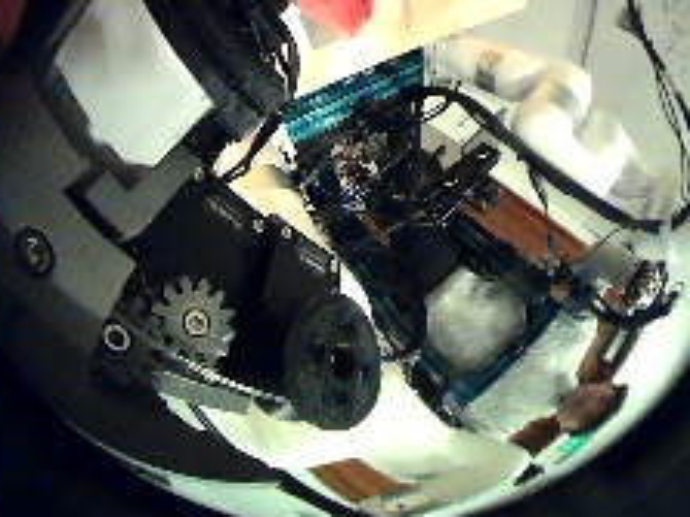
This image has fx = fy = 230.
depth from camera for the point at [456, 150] 1.060m
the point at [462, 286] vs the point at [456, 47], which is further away the point at [462, 286]
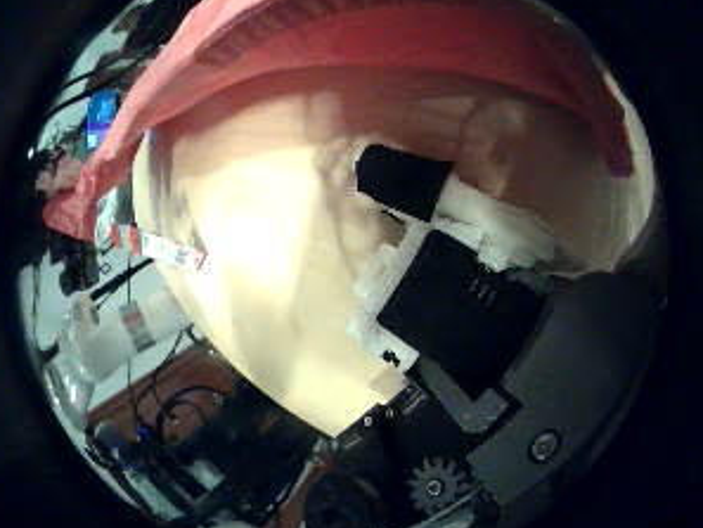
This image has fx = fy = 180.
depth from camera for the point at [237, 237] 0.104m
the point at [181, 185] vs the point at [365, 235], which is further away the point at [181, 185]
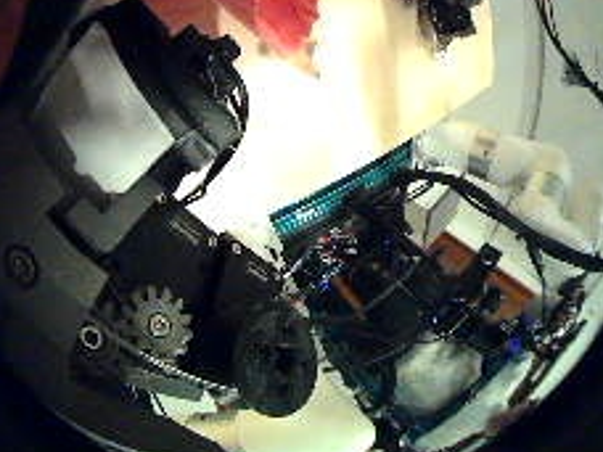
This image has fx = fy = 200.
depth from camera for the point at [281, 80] 0.148m
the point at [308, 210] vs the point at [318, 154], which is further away the point at [308, 210]
